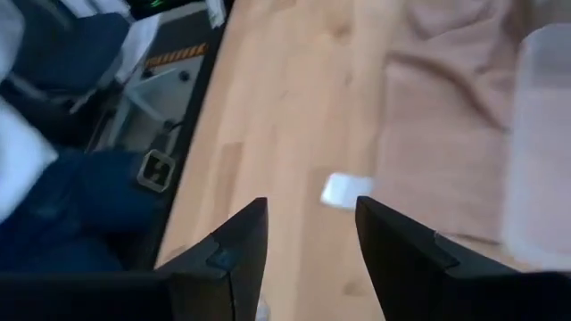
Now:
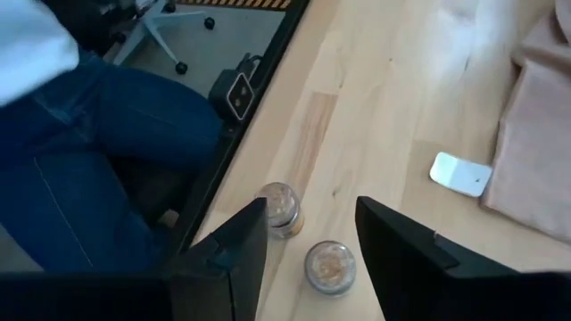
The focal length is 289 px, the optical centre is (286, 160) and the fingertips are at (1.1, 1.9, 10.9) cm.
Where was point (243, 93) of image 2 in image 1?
[157, 168]
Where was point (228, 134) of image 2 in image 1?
[158, 204]
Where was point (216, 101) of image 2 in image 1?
[133, 184]
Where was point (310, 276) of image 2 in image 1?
out of view
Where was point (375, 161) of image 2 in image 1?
[278, 198]
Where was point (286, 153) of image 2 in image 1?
[207, 207]
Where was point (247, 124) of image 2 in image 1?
[175, 188]
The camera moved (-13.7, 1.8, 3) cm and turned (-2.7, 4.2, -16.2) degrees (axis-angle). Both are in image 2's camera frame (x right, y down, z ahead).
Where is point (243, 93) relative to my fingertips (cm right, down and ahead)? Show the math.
Same point in image 1: (157, 168)
Lens distortion: small
Corrected for the turn = (157, 168) rotated by (2.7, -4.2, 16.2) degrees = (136, 114)
Shift in x = 136 − 243 = -107 px
Pixels from centre = 136 − 286 = -150 px
Depth = (focal length × move right − pixels from centre × move ahead) ÷ shift = (289 × (-13.7) − (-150) × 3) ÷ (-107) = (-3959.3 − (-450)) ÷ (-107) = -3509.3 ÷ (-107) = 32.8 cm
Right of the camera = (x − centre x) × depth ÷ focal length = (243 − 286) × 32.8 ÷ 289 = -4.9 cm
Down from the camera = (y − centre y) × depth ÷ focal length = (93 − 160) × 32.8 ÷ 289 = -7.6 cm
From the fingertips = (right, down, depth) − fingertips = (-4.9, -7.6, 32.8) − (1.1, 1.9, 10.9) = (-6.0, -9.5, 21.9) cm
Is that point where the fingertips would close? no
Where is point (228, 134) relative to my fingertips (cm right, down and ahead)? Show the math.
Same point in image 1: (158, 204)
Lens distortion: small
Corrected for the turn = (158, 204) rotated by (2.7, -4.2, 16.2) degrees = (127, 150)
Shift in x = 127 − 228 = -101 px
Pixels from centre = 127 − 286 = -159 px
Depth = (focal length × move right − pixels from centre × move ahead) ÷ shift = (289 × (-13.7) − (-159) × 3) ÷ (-101) = (-3959.3 − (-477)) ÷ (-101) = -3482.3 ÷ (-101) = 34.5 cm
Right of the camera = (x − centre x) × depth ÷ focal length = (228 − 286) × 34.5 ÷ 289 = -6.9 cm
Down from the camera = (y − centre y) × depth ÷ focal length = (134 − 160) × 34.5 ÷ 289 = -3.1 cm
From the fingertips = (right, down, depth) − fingertips = (-6.9, -3.1, 34.5) − (1.1, 1.9, 10.9) = (-8.0, -5.0, 23.6) cm
Is that point where the fingertips would close? no
